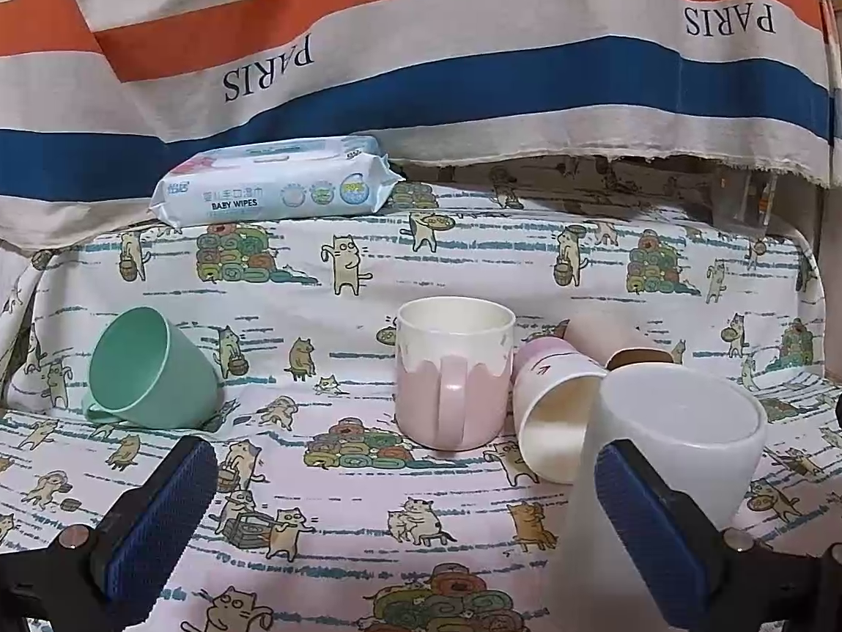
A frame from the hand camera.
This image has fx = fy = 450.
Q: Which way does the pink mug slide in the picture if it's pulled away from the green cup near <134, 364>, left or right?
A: right
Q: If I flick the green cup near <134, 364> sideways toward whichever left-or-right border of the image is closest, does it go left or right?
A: left
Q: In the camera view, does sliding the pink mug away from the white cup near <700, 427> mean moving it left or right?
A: left
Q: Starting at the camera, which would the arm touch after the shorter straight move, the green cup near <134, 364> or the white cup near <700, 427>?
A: the white cup
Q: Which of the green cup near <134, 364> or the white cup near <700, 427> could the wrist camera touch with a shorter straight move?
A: the white cup
